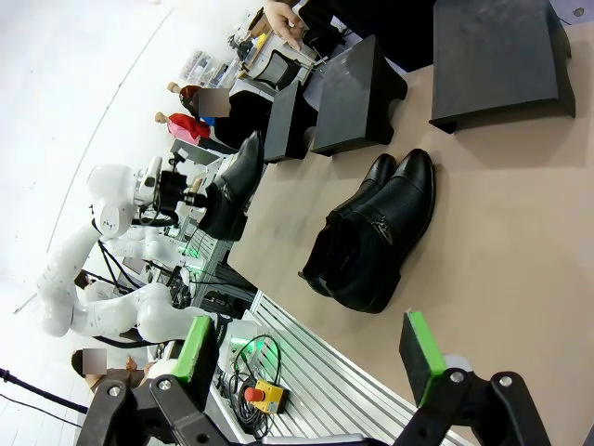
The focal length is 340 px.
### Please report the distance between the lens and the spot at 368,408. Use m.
Around 0.59 meters.

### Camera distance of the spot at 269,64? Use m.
Around 3.42 meters.

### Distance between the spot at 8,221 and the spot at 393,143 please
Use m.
Around 5.72 meters.

